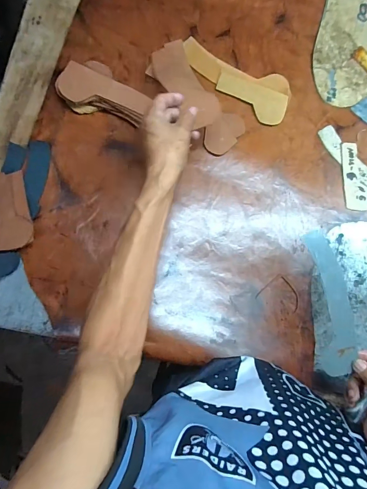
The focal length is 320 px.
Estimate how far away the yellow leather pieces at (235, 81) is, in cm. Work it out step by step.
Endpoints: (184, 50), (290, 96)
True span ~ 20.3 cm
Span in the image = sqrt((290 - 184)**2 + (96 - 50)**2) = 116 px
Distance from the camera = focal length * true span / span in the image = 320 * 20.3 / 116 = 56.0 cm
